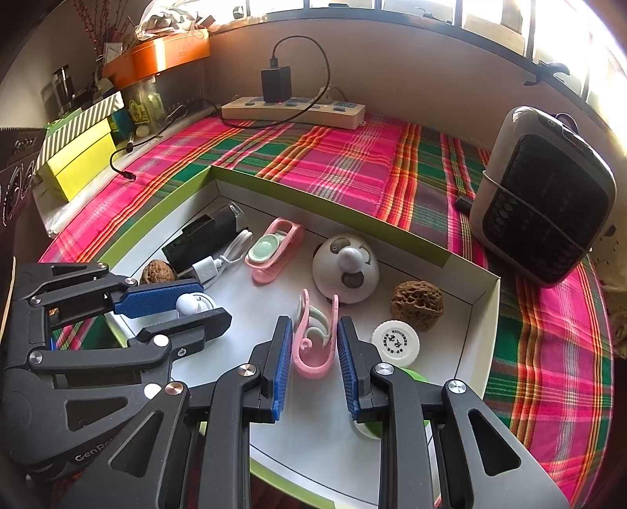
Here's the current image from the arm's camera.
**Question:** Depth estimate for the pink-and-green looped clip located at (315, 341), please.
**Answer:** 11.7 centimetres

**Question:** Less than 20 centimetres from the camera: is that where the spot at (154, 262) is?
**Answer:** yep

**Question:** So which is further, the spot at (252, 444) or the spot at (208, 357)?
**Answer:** the spot at (208, 357)

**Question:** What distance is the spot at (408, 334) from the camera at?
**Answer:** 11.3 centimetres

